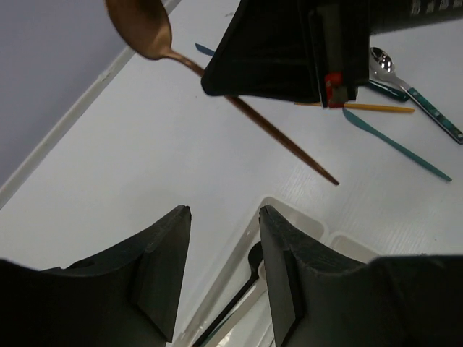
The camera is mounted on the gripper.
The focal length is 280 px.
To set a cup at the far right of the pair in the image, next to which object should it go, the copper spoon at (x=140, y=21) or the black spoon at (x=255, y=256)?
the black spoon
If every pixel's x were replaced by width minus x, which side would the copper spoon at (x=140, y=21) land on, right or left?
right
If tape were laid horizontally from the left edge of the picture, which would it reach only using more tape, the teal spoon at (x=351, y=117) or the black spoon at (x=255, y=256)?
the teal spoon
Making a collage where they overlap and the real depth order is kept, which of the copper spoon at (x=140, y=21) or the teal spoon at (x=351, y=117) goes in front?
the copper spoon
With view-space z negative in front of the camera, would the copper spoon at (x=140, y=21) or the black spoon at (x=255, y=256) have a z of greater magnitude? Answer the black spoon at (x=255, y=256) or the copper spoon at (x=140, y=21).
the black spoon
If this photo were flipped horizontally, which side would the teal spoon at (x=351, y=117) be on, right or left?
left
